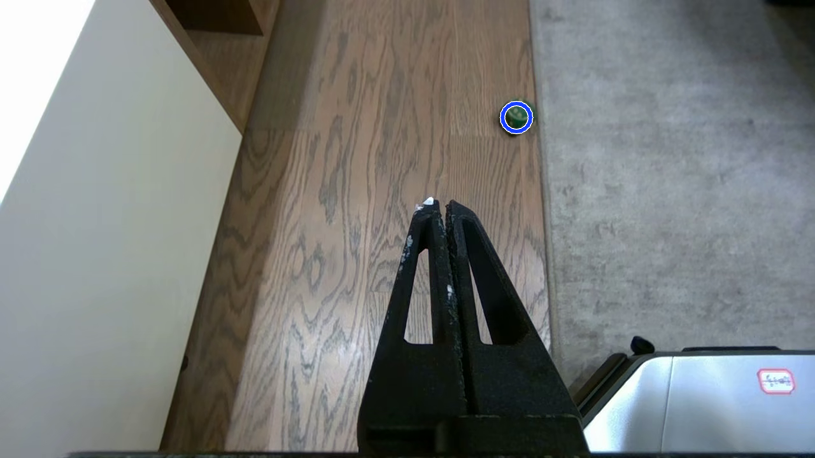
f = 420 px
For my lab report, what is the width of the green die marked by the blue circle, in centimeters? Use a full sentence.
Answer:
The green die marked by the blue circle has a width of 6.5 centimeters.
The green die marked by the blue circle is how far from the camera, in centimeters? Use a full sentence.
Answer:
Along the camera's viewing axis, the green die marked by the blue circle is 73.4 centimeters out.
